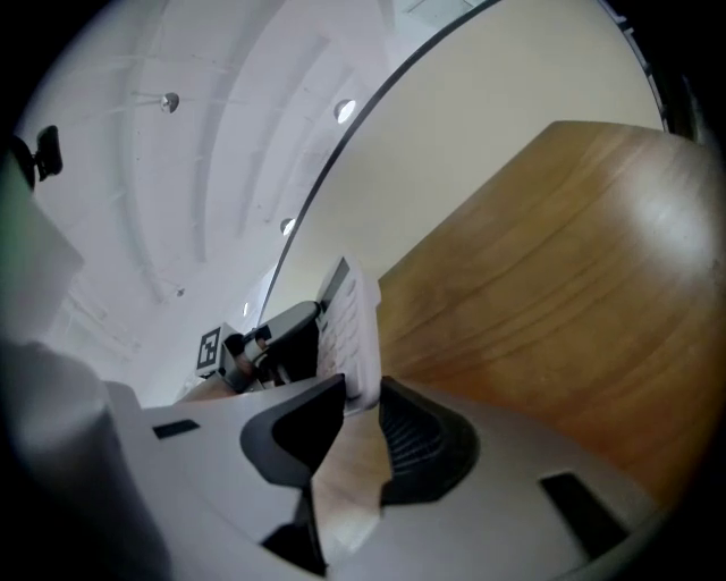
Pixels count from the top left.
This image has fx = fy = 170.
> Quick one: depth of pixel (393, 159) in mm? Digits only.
275
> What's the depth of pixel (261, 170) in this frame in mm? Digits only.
3117
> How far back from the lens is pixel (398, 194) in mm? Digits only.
318
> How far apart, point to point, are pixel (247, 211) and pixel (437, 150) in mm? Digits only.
4843
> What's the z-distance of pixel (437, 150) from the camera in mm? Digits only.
248
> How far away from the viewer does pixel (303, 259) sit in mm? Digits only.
466
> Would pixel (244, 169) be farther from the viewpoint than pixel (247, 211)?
no
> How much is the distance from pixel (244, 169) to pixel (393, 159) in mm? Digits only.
4204
